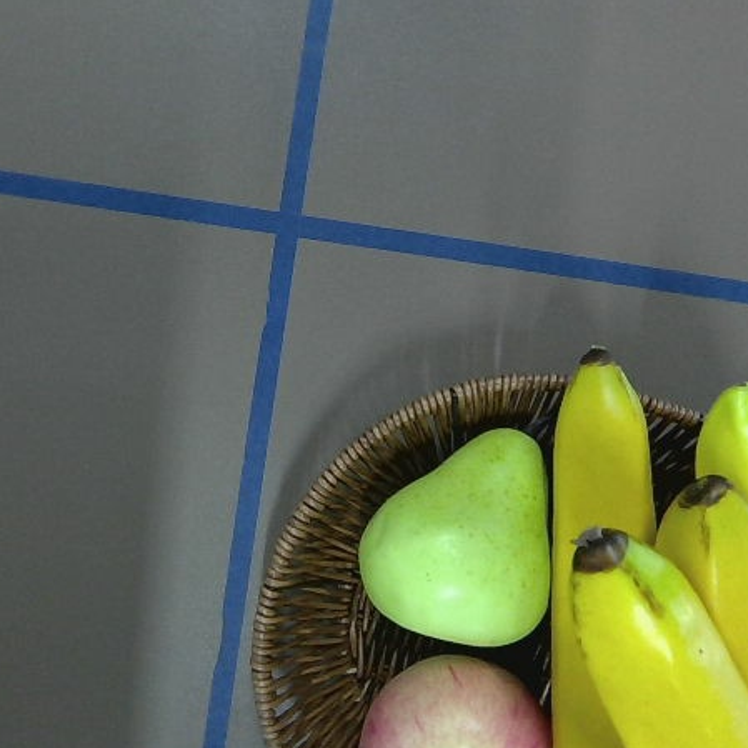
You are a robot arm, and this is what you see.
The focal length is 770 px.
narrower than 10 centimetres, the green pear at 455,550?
Yes.
